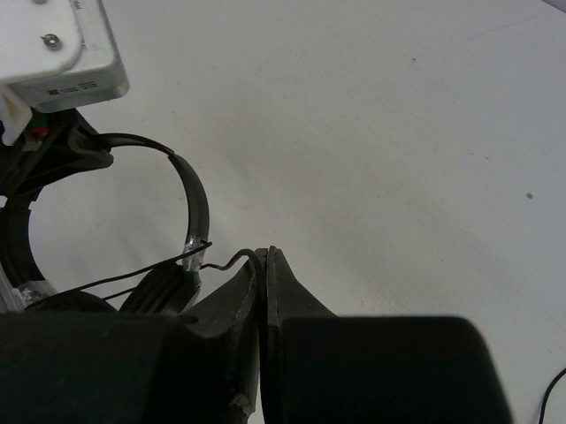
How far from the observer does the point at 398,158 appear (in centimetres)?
38.4

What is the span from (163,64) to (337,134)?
27.4 centimetres

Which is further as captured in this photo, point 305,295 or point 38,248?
point 38,248

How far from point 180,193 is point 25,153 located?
0.234m

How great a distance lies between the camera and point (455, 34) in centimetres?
42.6

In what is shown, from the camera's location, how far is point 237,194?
1.312ft

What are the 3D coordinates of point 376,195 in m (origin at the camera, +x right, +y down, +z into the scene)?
(0.100, -0.024, 0.374)

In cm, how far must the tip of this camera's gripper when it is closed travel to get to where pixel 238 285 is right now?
5.1

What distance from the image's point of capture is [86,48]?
0.438ft

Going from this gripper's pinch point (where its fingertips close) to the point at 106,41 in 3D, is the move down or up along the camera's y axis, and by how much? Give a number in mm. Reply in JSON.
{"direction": "up", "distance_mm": 86}

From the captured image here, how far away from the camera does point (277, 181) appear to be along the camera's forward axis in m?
0.398

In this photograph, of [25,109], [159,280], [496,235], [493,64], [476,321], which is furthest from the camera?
[493,64]

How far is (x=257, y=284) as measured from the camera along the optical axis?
101 millimetres

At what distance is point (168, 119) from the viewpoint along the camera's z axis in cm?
45.1

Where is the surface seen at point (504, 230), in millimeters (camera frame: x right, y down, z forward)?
(220, 14, 341)

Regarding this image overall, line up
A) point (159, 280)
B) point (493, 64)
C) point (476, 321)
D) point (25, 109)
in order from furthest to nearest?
1. point (493, 64)
2. point (476, 321)
3. point (159, 280)
4. point (25, 109)

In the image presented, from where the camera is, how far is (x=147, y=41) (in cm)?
50.5

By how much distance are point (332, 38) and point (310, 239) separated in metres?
0.276

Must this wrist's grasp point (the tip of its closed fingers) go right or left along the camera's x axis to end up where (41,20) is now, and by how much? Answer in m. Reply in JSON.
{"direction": "left", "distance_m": 0.084}

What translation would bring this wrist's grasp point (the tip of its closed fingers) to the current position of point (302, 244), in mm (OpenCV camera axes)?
(26, 12, 220)

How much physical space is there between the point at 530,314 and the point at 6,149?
16.08 inches

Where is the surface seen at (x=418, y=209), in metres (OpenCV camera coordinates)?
(0.142, -0.008, 0.362)

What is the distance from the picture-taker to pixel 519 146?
36.7 cm

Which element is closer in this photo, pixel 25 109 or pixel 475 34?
pixel 25 109

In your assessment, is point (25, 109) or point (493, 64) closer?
point (25, 109)

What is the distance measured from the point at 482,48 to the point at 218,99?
0.330 metres

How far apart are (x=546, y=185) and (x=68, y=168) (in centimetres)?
43.8
